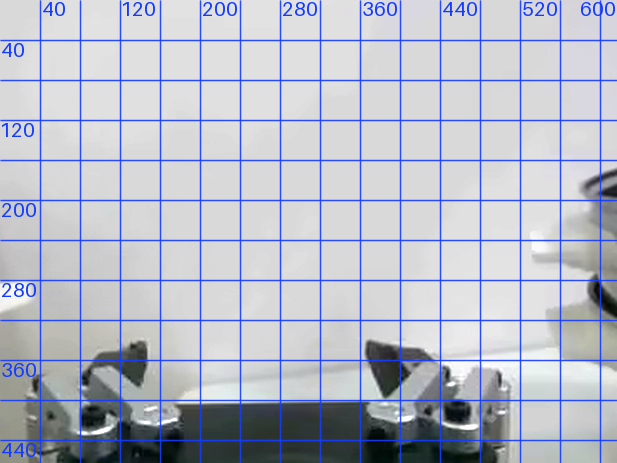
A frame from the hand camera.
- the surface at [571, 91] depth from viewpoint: 65 centimeters
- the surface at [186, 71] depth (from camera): 69 centimeters
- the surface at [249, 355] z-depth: 74 centimeters
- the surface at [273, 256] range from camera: 71 centimeters
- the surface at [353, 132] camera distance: 68 centimeters
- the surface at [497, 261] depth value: 69 centimeters
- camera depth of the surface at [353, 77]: 67 centimeters
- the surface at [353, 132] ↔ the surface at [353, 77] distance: 6 centimeters
